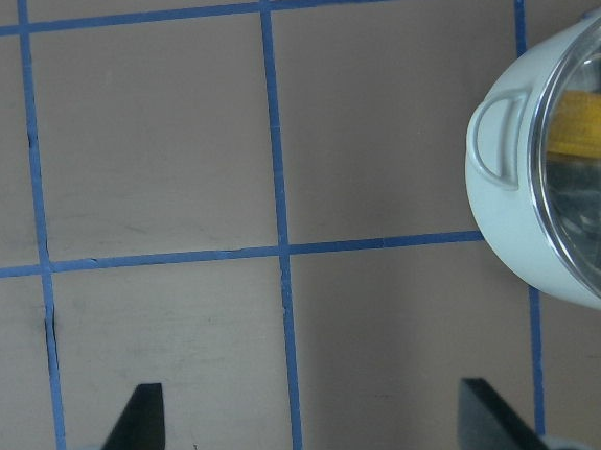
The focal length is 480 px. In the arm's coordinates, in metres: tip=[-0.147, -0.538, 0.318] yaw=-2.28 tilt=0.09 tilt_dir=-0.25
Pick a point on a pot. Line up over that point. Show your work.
Pot: at (534, 128)
Going straight down, the gripper lands at: (295, 269)
Gap right in the image ≈ 0.165 m
Gap up in the image ≈ 0.114 m
Image right, in the arm's axes = (cos(yaw), sin(yaw)) = (cos(-2.28), sin(-2.28)) = (-0.651, -0.759)
Image up, in the arm's axes = (-sin(yaw), cos(yaw)) = (0.759, -0.651)
Move = gap right × image right + gap up × image up = 0.165 × (-0.651, -0.759) + 0.114 × (0.759, -0.651) = (-0.021, -0.199) m
Target = tip + move = (-0.147, -0.538) + (-0.021, -0.199) = (-0.168, -0.737) m
Distance to move = √((-0.021)² + (-0.199)²) = 0.200 m
Lined up before the move (within 0.02 m)? 0.200 ≥ 0.02, so no
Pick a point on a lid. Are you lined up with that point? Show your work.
Lid: at (567, 127)
Going straight down, the gripper lands at: (295, 269)
Gap right in the image ≈ 0.208 m
Gap up in the image ≈ 0.120 m
Image right, in the arm's axes = (cos(yaw), sin(yaw)) = (cos(-2.28), sin(-2.28)) = (-0.651, -0.759)
Image up, in the arm's axes = (-sin(yaw), cos(yaw)) = (0.759, -0.651)
Move = gap right × image right + gap up × image up = 0.208 × (-0.651, -0.759) + 0.120 × (0.759, -0.651) = (-0.044, -0.236) m
Target = tip + move = (-0.147, -0.538) + (-0.044, -0.236) = (-0.191, -0.774) m
Distance to move = √((-0.044)² + (-0.236)²) = 0.240 m
Lined up (within 0.02 m)? 0.240 ≥ 0.02, so no
